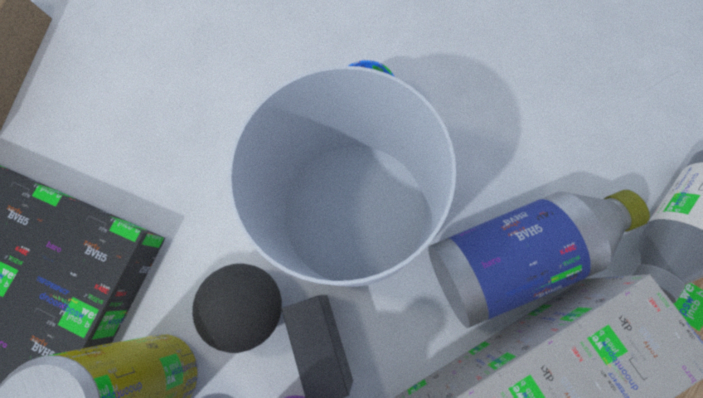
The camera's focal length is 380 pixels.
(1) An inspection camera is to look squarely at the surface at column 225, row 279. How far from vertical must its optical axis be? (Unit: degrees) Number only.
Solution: 37
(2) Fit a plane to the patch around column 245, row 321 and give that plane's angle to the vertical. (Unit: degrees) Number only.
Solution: 56
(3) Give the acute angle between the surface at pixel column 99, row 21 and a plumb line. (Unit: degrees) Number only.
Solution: 90
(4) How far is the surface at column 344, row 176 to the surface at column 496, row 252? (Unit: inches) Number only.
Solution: 6
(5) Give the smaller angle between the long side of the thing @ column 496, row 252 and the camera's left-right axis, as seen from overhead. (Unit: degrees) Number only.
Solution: 22
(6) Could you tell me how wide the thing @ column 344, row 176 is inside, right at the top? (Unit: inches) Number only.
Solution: 5
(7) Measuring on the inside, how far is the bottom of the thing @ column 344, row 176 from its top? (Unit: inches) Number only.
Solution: 5
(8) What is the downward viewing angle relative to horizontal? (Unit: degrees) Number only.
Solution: 76
